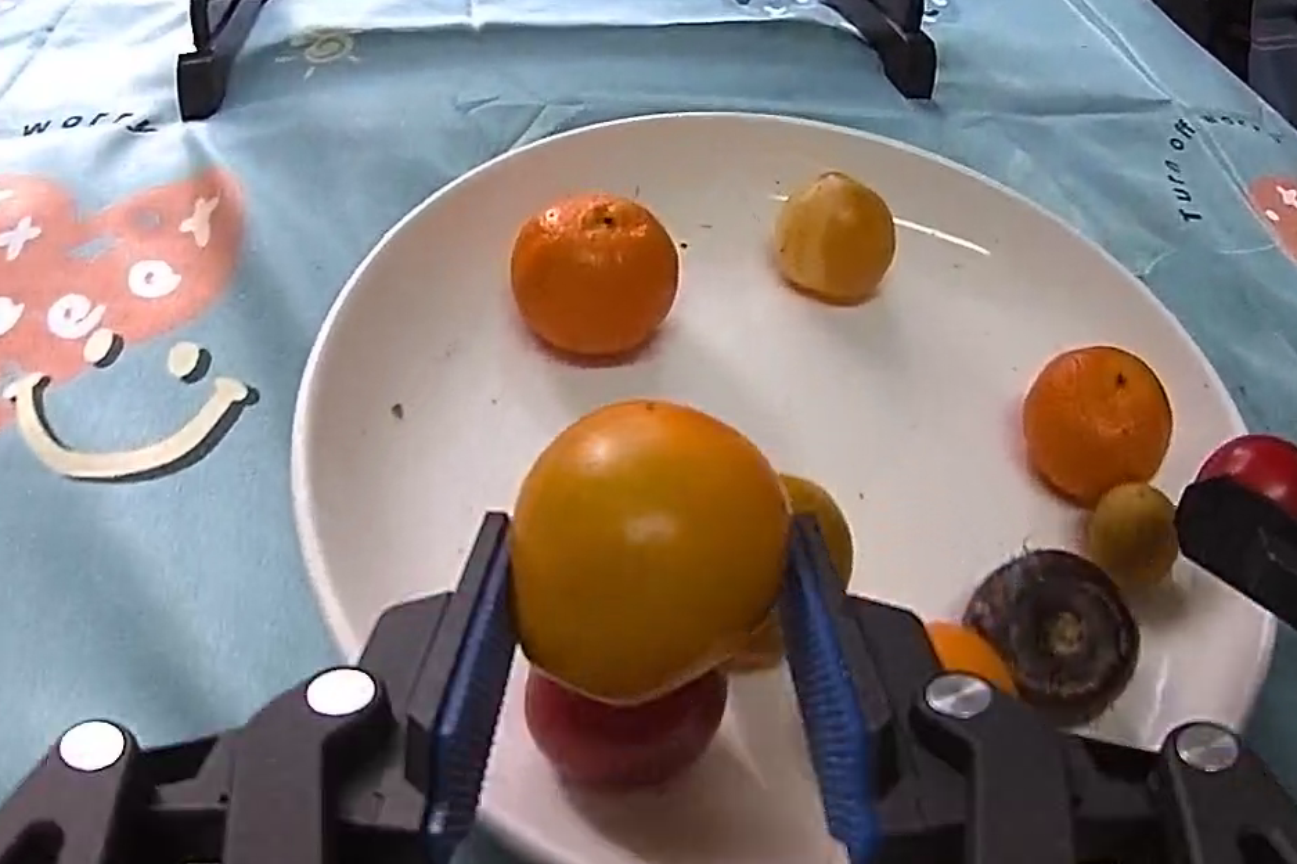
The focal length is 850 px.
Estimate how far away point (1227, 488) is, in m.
0.134
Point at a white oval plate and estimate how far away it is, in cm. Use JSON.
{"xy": [427, 409], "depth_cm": 21.7}
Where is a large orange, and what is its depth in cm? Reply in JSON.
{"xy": [595, 259], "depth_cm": 22.3}
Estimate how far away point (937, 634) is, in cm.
15.0
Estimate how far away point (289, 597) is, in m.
0.180
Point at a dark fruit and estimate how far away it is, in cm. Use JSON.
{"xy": [1049, 609], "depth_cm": 16.7}
